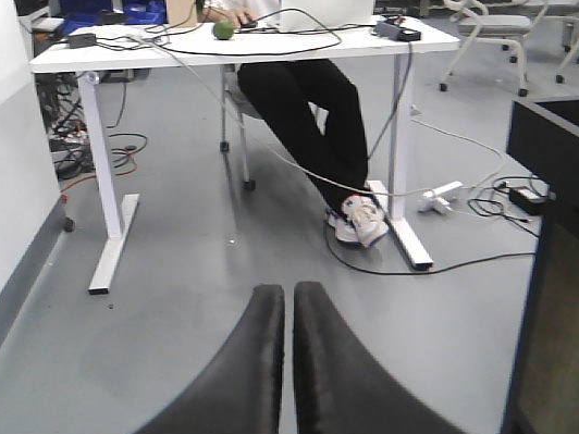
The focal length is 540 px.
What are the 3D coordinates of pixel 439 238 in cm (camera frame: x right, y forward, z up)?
(54.8, 198.0, -7.9)

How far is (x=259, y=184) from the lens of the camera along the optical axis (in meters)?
2.435

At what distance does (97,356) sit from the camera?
148.2cm

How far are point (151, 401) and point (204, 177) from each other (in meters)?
1.339

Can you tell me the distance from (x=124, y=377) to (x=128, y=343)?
13.4 cm

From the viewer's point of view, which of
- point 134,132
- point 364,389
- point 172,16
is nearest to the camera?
point 364,389

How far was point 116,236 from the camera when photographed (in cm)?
197.7

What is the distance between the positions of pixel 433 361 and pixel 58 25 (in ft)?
7.252

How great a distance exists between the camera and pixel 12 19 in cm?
174.6

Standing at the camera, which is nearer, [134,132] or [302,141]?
[302,141]

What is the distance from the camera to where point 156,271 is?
183.6 cm

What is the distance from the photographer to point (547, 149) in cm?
84.6

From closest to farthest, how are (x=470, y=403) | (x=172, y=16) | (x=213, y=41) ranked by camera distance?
(x=470, y=403)
(x=213, y=41)
(x=172, y=16)

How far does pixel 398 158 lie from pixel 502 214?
0.510 meters

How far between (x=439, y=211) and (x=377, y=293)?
606mm

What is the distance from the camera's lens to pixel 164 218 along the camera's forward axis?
7.126 ft

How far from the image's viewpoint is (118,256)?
188.7cm

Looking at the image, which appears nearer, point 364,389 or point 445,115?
point 364,389

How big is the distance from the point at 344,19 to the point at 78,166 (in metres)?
1.561

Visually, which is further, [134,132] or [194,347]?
[134,132]

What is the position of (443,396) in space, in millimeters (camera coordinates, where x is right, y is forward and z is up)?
(371, 1329, -432)

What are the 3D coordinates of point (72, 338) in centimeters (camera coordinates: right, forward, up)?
(-61.5, 154.9, -34.5)

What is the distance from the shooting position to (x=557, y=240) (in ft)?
3.023
